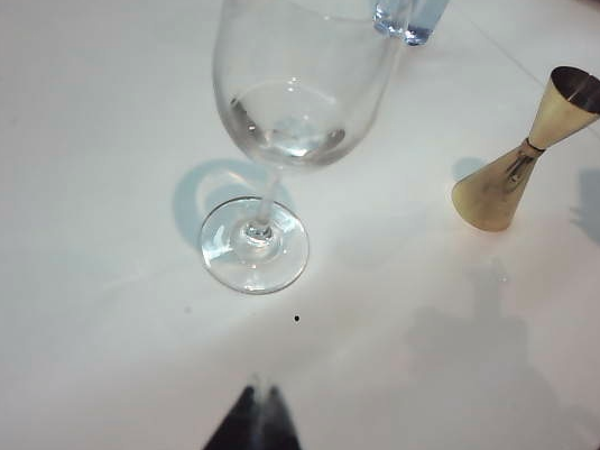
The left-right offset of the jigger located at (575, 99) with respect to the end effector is 174mm right.
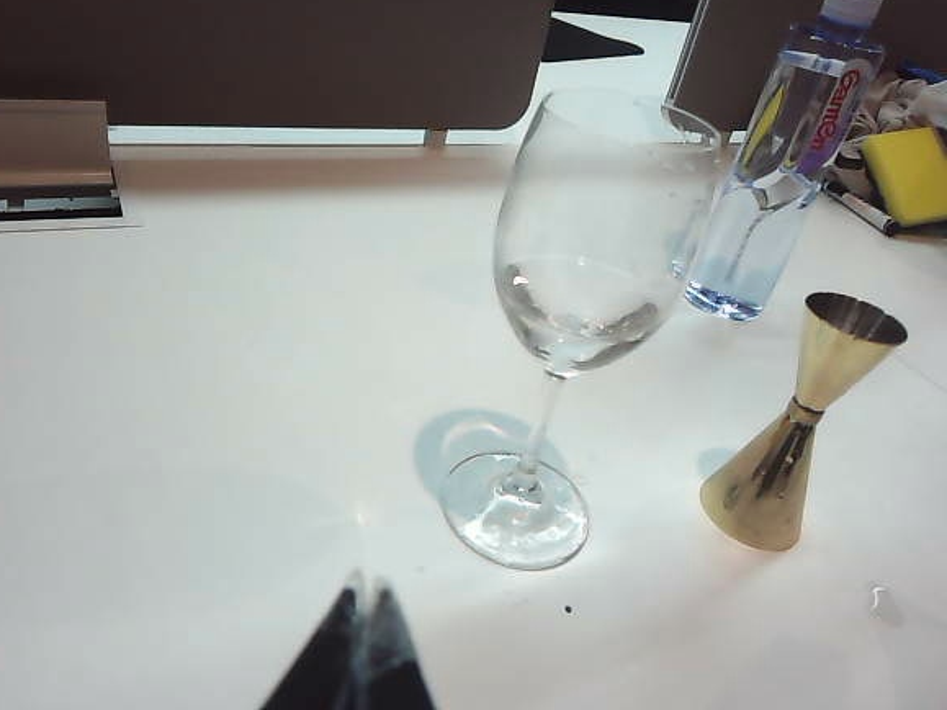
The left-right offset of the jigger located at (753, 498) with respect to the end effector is 165mm right.
